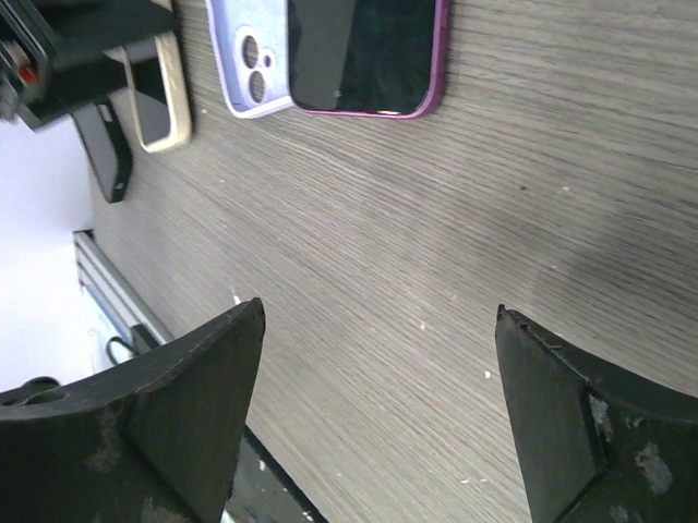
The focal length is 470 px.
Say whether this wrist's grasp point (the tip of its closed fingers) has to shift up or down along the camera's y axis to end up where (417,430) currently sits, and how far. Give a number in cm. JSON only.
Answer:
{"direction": "down", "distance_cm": 6.2}

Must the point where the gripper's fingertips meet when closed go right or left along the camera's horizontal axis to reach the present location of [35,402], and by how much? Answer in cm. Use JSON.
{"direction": "left", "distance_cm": 5.7}

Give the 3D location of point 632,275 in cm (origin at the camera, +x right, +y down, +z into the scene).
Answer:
(8.4, 0.4, 13.3)

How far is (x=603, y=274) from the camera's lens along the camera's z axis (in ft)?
0.455

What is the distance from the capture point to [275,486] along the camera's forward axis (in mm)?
346

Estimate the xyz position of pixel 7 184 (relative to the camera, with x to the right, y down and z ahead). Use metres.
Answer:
(-0.390, -0.088, 0.570)

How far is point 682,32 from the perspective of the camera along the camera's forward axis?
0.112 m

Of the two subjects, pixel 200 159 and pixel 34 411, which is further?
pixel 200 159

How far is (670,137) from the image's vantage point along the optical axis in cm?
11.8

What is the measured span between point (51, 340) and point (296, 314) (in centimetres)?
56.1

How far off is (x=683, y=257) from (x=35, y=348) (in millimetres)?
765

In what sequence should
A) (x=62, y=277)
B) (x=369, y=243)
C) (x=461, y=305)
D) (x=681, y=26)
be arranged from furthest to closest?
(x=62, y=277)
(x=369, y=243)
(x=461, y=305)
(x=681, y=26)

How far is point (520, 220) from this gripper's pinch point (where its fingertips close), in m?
0.059

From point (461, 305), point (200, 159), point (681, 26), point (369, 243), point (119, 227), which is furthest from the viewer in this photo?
point (119, 227)

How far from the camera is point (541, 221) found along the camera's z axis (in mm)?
151

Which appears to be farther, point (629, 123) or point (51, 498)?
point (629, 123)

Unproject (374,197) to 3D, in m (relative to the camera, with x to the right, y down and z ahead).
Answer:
(0.012, -0.028, 0.208)

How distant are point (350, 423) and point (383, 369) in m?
0.050

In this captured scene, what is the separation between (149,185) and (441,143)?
30.7 cm

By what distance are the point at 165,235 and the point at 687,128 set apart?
0.376 meters

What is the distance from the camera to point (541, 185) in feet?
0.487

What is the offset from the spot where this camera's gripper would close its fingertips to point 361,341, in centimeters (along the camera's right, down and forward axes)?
(-0.2, 2.3, 8.7)

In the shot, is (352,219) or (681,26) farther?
(352,219)

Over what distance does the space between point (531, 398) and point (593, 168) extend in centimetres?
7.2

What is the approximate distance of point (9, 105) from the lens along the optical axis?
0.283 metres

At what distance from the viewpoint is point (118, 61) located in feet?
1.134

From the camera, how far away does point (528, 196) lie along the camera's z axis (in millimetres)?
153
